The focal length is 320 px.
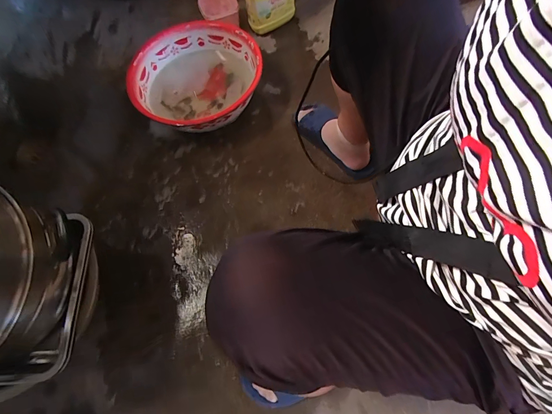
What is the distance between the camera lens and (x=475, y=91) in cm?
23.6

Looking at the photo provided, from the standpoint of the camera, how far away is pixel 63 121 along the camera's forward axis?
1.07m

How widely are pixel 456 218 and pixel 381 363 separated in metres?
0.15

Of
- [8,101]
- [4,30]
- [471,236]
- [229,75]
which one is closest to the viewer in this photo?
[471,236]

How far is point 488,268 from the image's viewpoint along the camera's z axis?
0.28 m

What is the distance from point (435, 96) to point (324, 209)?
405 millimetres

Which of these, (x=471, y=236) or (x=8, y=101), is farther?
(x=8, y=101)

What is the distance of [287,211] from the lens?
784 mm

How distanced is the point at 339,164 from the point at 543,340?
574 mm

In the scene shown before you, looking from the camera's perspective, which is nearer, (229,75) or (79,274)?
(79,274)

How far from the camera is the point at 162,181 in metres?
0.82

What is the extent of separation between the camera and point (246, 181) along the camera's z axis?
0.81 m

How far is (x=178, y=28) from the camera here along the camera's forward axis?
0.89 metres

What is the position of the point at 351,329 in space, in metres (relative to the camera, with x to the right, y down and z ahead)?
(0.062, 0.100, 0.260)

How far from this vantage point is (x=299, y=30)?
98.3 cm

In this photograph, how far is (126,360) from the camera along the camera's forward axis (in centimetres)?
68.5

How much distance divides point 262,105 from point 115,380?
0.74 m

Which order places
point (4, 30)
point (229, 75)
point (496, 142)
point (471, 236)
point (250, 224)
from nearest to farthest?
1. point (496, 142)
2. point (471, 236)
3. point (250, 224)
4. point (229, 75)
5. point (4, 30)

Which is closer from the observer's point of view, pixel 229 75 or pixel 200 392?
pixel 200 392

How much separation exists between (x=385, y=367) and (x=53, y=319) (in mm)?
586

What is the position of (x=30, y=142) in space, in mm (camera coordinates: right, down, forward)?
(-842, -220, 1091)

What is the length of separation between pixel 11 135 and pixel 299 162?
974mm

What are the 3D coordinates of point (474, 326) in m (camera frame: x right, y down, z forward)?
(0.196, 0.118, 0.314)
